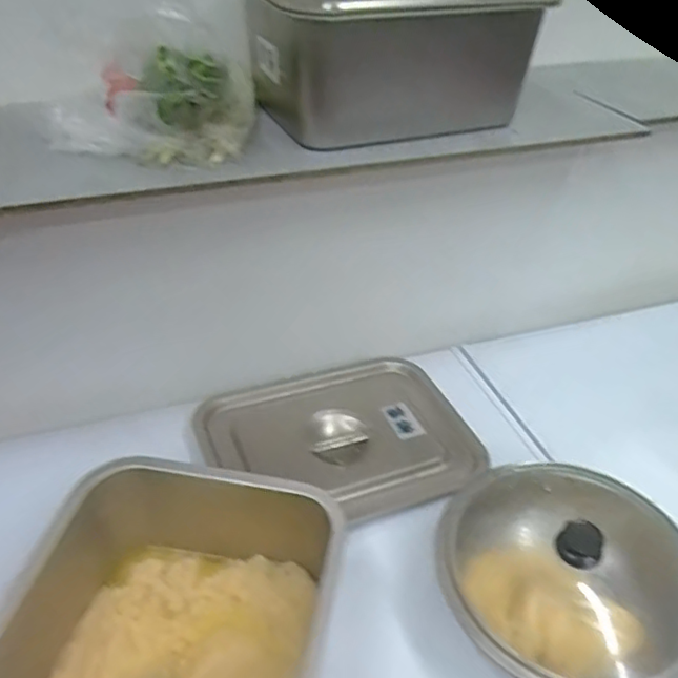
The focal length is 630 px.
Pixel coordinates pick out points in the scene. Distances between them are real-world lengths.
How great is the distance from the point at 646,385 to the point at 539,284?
0.25m

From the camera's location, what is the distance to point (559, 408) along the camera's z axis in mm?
989

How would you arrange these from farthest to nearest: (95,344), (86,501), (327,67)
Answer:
(95,344) → (327,67) → (86,501)

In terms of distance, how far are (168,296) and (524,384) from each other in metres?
0.56

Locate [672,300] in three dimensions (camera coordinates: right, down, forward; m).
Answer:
(0.627, -0.073, 1.193)

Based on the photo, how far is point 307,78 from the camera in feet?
2.31

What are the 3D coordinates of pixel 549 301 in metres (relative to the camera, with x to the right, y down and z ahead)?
(0.371, -0.067, 1.118)

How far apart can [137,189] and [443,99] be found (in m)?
0.40

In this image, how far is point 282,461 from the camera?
0.80m

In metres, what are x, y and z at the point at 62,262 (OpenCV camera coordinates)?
(-0.334, -0.093, 0.766)

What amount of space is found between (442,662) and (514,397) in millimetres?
459

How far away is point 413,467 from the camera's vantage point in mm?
810

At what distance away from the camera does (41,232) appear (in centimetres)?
67.7

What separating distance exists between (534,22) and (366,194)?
0.30 m

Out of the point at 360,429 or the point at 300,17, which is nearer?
the point at 300,17

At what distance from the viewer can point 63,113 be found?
0.68m

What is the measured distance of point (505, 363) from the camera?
3.402ft

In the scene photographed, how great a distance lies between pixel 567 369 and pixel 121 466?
0.76m

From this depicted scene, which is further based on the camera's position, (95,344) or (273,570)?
(95,344)

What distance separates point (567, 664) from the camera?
1.973 ft

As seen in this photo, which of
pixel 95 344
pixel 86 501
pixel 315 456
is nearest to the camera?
pixel 86 501

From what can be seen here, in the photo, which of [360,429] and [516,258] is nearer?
[360,429]

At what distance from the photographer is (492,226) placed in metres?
1.01
